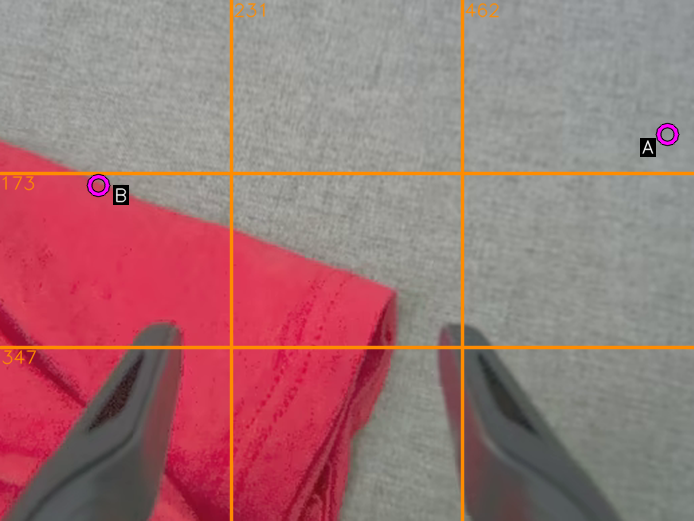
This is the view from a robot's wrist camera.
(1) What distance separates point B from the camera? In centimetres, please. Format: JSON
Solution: {"result_cm": 18.8}
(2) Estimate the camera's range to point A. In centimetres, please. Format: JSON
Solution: {"result_cm": 19.2}
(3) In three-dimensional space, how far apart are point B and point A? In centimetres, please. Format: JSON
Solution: {"result_cm": 16.3}
